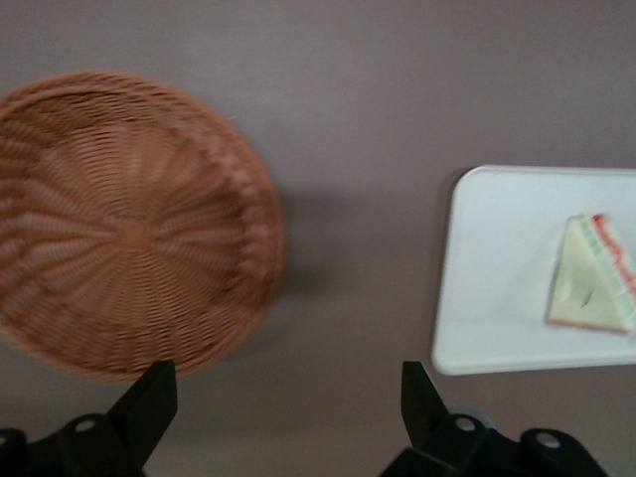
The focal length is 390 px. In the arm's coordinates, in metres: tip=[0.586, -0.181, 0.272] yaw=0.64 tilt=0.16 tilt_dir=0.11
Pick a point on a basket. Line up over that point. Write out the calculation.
Basket: pixel (142, 231)
Where the gripper would land: (276, 244)
Error right in the picture ~ -0.134 m
Error up in the picture ~ 0.009 m
Picture right, in the arm's axes = (cos(yaw), sin(yaw)) = (cos(0.64), sin(0.64)) = (0.802, 0.597)
Picture up, in the arm's axes = (-sin(yaw), cos(yaw)) = (-0.597, 0.802)
Move = error right * picture right + error up * picture up = -0.134 * (0.802, 0.597) + 0.009 * (-0.597, 0.802) = (-0.113, -0.073) m
Goal = tip + move = (0.586, -0.181) + (-0.113, -0.073) = (0.473, -0.254) m
Length of the move = sqrt((-0.113)**2 + (-0.073)**2) = 0.135 m
Lined up before the move (within 0.02 m)? 0.135 >= 0.02, so no
